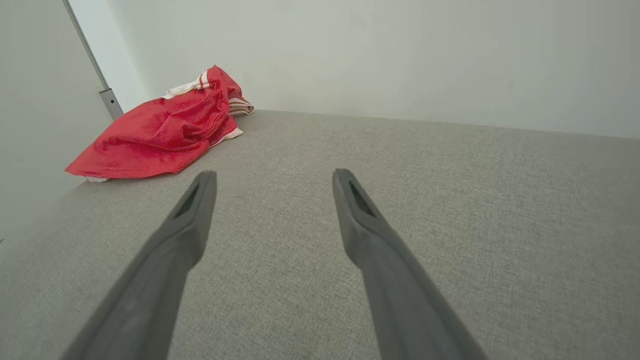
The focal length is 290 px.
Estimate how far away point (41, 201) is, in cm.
94.6
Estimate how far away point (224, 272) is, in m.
0.231
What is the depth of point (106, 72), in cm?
105.4
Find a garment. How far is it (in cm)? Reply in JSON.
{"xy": [158, 137], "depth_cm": 39.4}
